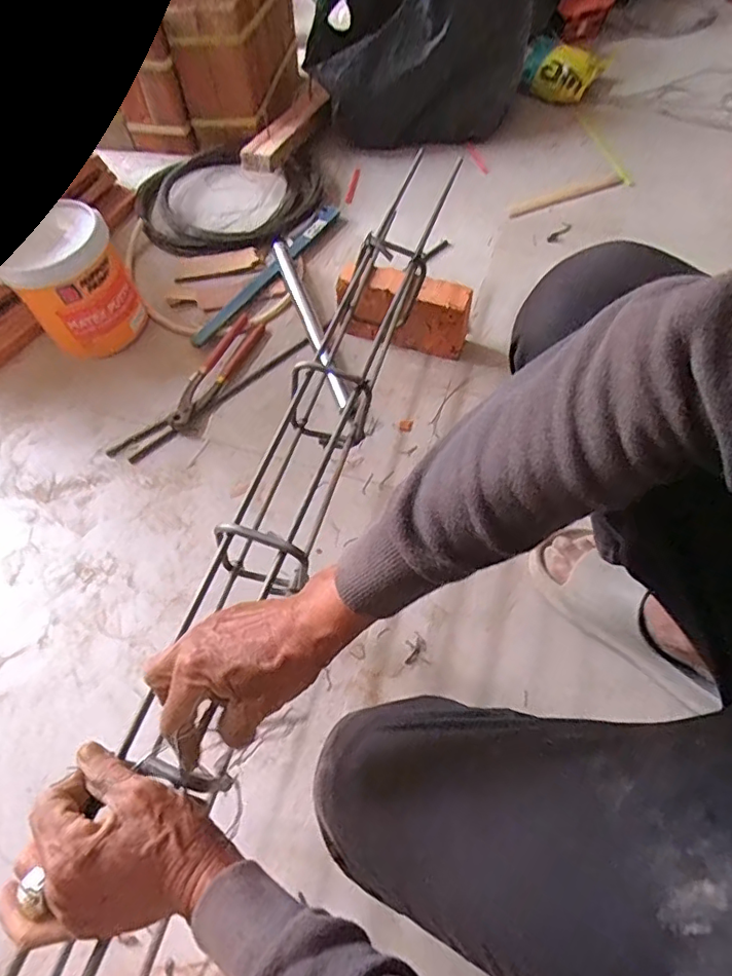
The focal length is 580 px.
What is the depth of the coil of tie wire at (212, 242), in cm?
105.9
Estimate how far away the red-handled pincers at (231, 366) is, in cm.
85.2
